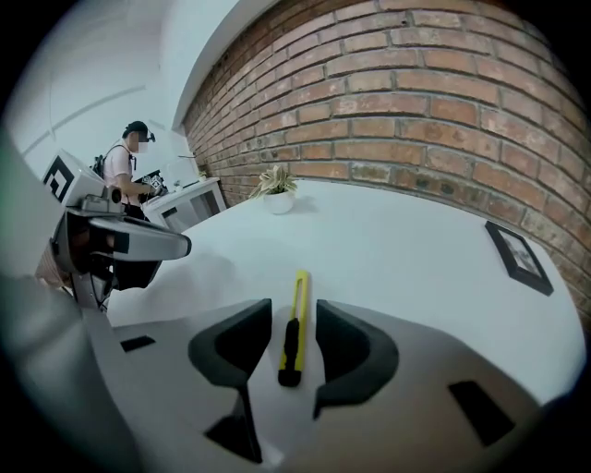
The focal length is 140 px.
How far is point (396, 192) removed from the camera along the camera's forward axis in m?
0.301

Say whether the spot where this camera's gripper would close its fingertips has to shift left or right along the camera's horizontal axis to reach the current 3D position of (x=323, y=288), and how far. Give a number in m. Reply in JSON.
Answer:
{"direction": "right", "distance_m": 0.033}

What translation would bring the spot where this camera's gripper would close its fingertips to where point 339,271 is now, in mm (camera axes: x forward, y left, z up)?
(35, -53, 14)

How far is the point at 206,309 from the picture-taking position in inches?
4.76

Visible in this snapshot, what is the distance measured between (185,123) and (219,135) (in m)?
0.966

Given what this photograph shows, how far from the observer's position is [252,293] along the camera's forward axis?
0.437ft

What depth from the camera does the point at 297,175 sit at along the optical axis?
492 millimetres

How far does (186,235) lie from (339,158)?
17.15 inches

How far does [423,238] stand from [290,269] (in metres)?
0.188

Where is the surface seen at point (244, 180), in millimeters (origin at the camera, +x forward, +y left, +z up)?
(752, 301, 312)

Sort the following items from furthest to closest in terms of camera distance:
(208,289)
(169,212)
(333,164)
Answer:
(169,212) → (333,164) → (208,289)

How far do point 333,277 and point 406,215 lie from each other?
0.629 feet

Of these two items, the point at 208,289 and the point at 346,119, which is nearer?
the point at 208,289

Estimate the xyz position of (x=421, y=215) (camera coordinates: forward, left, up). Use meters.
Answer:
(0.203, -0.229, 0.034)

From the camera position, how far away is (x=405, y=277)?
11.7 centimetres

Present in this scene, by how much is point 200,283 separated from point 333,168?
42.2 centimetres

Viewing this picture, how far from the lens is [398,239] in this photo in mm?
164

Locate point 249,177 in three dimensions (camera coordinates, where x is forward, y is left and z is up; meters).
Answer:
(0.698, 0.249, 0.304)

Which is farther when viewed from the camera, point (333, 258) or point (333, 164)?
point (333, 164)

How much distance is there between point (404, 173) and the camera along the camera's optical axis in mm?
267

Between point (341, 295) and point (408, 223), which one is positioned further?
point (408, 223)

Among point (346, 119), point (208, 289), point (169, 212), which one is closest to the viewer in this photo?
point (208, 289)

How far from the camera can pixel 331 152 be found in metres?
0.366

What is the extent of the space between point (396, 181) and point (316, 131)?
26.7 centimetres

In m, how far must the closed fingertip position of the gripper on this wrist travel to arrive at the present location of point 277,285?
0.034

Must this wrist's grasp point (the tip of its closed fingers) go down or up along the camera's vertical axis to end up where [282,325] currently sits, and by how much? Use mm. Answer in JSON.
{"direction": "down", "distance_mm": 27}

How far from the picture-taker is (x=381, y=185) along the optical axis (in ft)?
1.052
